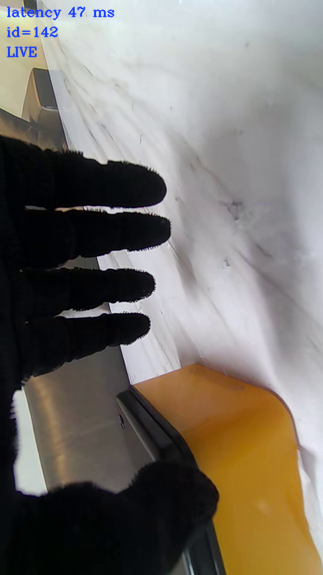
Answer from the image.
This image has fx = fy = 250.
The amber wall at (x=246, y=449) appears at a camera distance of 11.6 cm.
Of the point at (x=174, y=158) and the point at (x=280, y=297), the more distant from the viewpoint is the point at (x=174, y=158).
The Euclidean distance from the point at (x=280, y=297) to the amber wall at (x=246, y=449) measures 7.5 cm.
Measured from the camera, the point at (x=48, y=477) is 41.7 cm away.
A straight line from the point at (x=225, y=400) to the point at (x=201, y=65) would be 18.8 cm long.
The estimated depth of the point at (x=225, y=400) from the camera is 14.2 cm.
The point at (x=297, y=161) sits 9.9 cm from the camera.
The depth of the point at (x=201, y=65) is 13.3 cm.
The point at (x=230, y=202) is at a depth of 13.7 cm.
